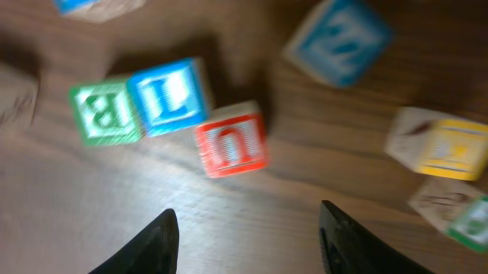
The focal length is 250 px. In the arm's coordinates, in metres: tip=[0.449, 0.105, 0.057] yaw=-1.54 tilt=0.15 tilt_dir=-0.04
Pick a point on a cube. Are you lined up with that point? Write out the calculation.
Cube: at (231, 143)
Where the gripper would land: (241, 161)
Error right in the picture: about -0.005 m
Error up in the picture: about 0.021 m
Picture right, in the arm's axes = (cos(yaw), sin(yaw)) = (cos(-1.54), sin(-1.54)) = (0.031, -1.000)
Picture up, in the arm's axes = (-sin(yaw), cos(yaw)) = (1.000, 0.031)
Move = error right * picture right + error up * picture up = -0.005 * (0.031, -1.000) + 0.021 * (1.000, 0.031) = (0.021, 0.006) m
Target = tip + move = (0.449, 0.105) + (0.021, 0.006) = (0.470, 0.111) m
Length of the move = sqrt(0.021^2 + 0.006^2) = 0.022 m
Lined up (within 0.02 m)? 0.022 >= 0.02, so no
